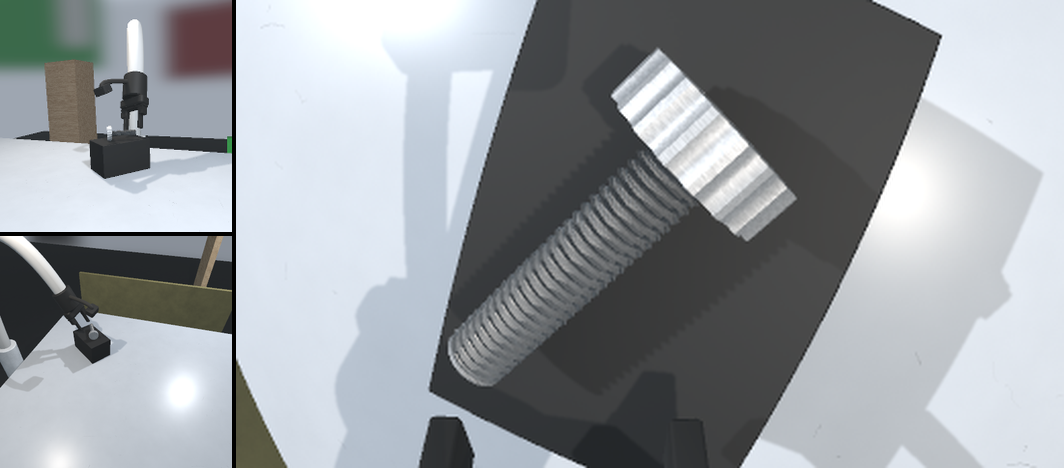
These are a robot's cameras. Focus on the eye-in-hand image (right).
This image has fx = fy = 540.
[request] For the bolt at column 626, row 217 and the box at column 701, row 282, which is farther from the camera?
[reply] the box
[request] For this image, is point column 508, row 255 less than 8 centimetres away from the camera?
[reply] nope
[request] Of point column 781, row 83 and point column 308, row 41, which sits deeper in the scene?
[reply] point column 308, row 41
